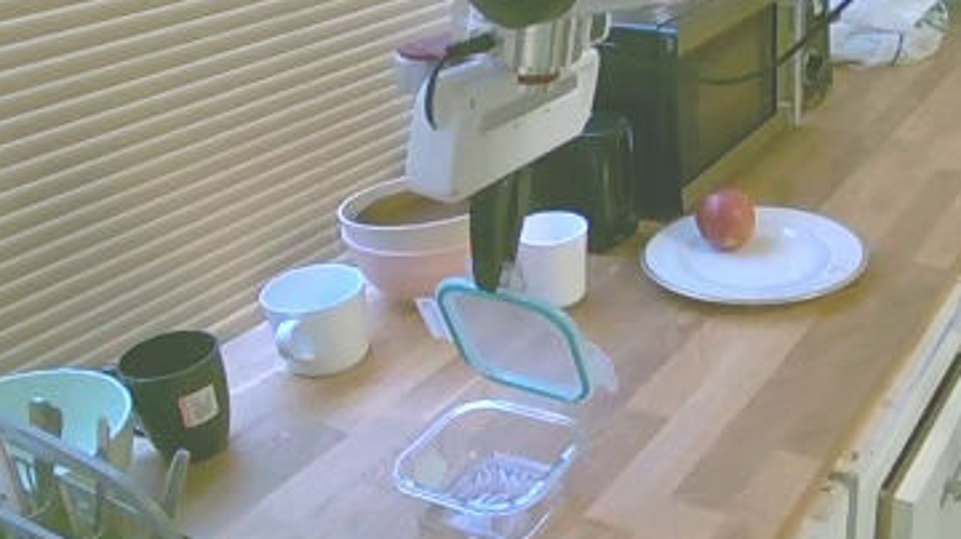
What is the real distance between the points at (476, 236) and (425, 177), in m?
0.11
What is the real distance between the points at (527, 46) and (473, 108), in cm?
5.5
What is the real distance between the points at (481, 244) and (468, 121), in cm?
13.5
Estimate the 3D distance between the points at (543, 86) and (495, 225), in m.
0.11
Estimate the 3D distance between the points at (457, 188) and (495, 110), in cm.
5.9
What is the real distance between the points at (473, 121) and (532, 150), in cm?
9.2
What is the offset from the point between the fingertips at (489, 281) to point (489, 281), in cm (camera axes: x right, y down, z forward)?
0.1, 0.0, -0.9
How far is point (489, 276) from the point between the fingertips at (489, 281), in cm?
1.3
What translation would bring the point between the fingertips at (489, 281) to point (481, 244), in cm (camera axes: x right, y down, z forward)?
-0.3, -2.7, -2.5
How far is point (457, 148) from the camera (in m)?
0.64
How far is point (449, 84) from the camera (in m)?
0.64
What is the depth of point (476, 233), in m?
0.76
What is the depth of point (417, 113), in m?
0.64
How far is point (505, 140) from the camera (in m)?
0.70
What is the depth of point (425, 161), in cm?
64.5
